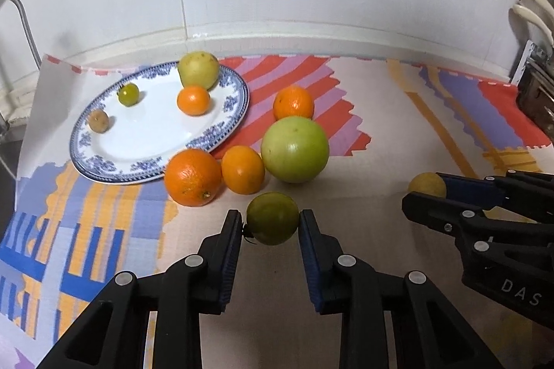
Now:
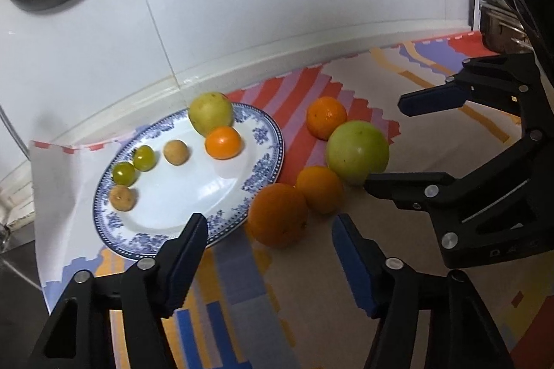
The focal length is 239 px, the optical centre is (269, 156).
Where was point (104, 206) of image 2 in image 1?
[84, 125]
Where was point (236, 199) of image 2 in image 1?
[176, 153]
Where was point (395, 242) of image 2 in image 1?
[289, 250]
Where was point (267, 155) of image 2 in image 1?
[222, 123]
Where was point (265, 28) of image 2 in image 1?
[283, 6]
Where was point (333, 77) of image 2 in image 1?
[335, 72]
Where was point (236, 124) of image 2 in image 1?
[217, 87]
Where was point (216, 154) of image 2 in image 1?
[184, 108]
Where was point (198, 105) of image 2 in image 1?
[186, 60]
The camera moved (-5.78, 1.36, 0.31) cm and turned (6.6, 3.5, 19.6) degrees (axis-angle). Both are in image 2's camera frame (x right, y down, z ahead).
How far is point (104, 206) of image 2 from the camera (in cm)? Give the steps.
Same point in image 1: (84, 125)
Lens distortion: too large to triangulate
Estimated depth ~ 20.3 cm
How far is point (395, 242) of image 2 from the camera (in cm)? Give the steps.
Same point in image 1: (289, 250)
Lens distortion: too large to triangulate
Estimated depth ~ 13.7 cm
